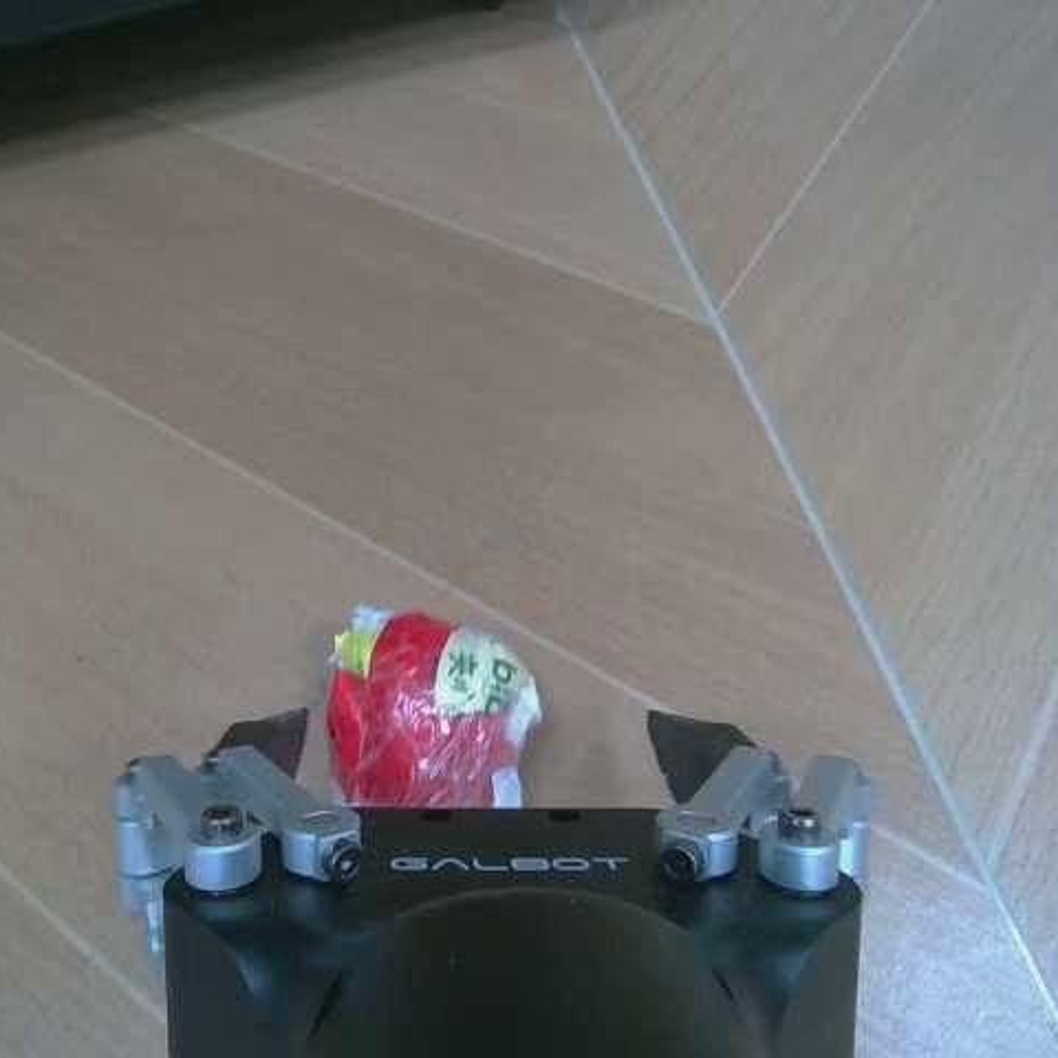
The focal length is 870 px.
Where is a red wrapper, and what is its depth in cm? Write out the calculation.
Location: (428, 706)
Opposite edges: (326, 704), (542, 714)
Size in pixels = sqrt((542 - 326)**2 + (714 - 704)**2) = 216 px
Real size ~ 5.5 cm
Depth = focal length * real size / size in pixels = 870 * 5.5 / 216 = 22.2 cm
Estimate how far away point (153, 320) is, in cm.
33.7
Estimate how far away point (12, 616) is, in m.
0.277
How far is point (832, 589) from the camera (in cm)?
25.2
